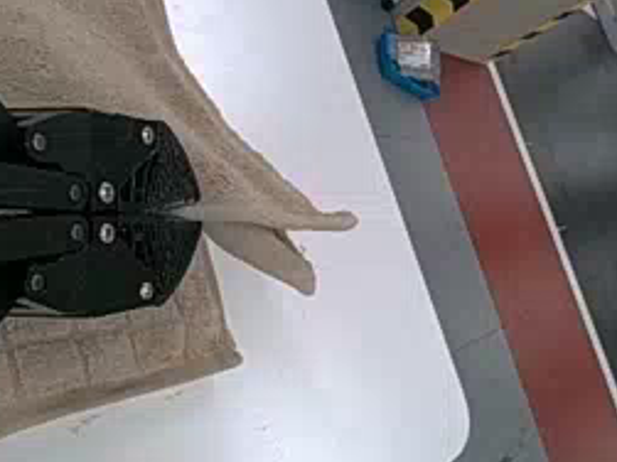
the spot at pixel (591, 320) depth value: 2788mm
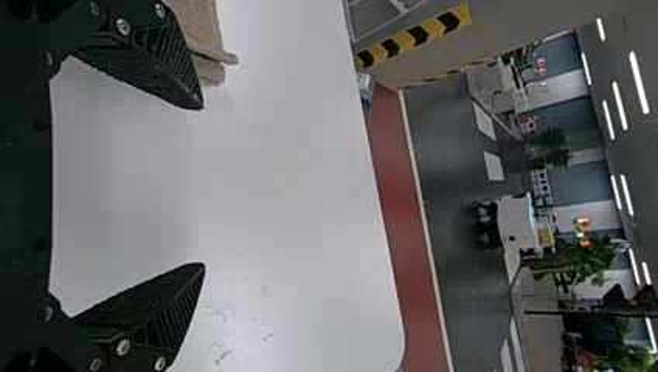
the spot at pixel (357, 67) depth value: 2355mm
